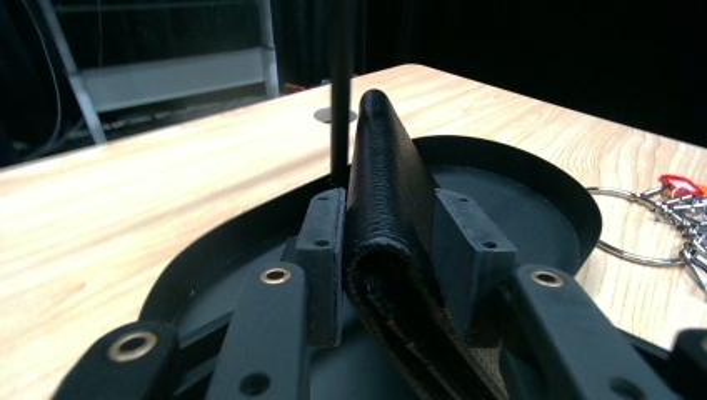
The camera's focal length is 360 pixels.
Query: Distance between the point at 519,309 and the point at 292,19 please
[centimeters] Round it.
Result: The distance is about 214 centimeters.
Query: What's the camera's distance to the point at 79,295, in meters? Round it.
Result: 0.20 meters.
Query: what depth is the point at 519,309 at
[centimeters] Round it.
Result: Approximately 7 centimeters.
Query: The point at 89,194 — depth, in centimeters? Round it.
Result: It's about 27 centimeters away.
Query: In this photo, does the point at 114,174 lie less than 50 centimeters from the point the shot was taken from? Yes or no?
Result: Yes
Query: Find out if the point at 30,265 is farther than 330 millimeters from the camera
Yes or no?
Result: No
